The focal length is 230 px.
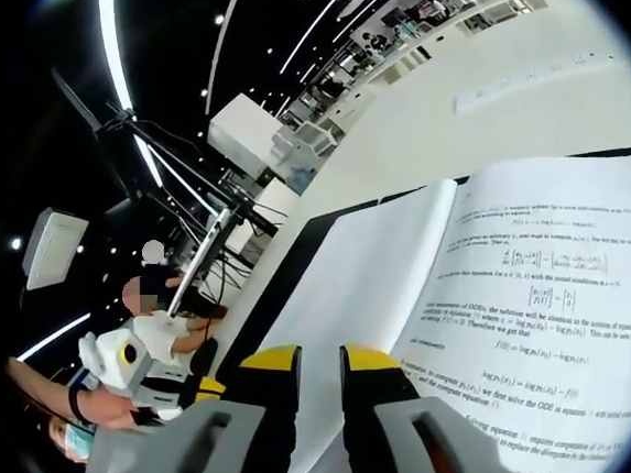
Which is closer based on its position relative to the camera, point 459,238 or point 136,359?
point 459,238

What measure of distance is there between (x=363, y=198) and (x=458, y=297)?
0.209 m

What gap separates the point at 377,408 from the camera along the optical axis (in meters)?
0.061

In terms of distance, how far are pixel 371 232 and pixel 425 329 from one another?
123 mm

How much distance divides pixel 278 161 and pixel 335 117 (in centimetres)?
180.0

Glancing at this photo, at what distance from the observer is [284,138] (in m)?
3.503

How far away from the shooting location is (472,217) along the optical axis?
4.41 inches

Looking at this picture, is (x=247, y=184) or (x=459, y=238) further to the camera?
(x=247, y=184)

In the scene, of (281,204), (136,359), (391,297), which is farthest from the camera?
(281,204)

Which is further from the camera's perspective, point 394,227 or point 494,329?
point 394,227

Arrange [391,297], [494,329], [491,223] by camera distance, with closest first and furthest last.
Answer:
[494,329] → [491,223] → [391,297]

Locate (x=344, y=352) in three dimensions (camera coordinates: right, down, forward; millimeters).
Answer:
(14, 58, 105)

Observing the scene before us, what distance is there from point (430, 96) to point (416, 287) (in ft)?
1.286

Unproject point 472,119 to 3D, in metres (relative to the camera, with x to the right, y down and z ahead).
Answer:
(0.170, -0.130, 0.187)

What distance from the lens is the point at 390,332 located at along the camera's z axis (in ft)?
0.379

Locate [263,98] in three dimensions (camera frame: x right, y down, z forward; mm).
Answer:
(-1174, -3169, 4559)

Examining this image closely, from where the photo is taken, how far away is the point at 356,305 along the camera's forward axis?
0.529 ft

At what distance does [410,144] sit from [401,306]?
23.9cm

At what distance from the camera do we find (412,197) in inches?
7.25

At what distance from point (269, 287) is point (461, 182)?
1.003 ft

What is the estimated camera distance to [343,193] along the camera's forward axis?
14.36 inches

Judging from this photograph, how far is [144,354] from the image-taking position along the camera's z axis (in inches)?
7.94

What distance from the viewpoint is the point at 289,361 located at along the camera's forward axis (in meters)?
0.088
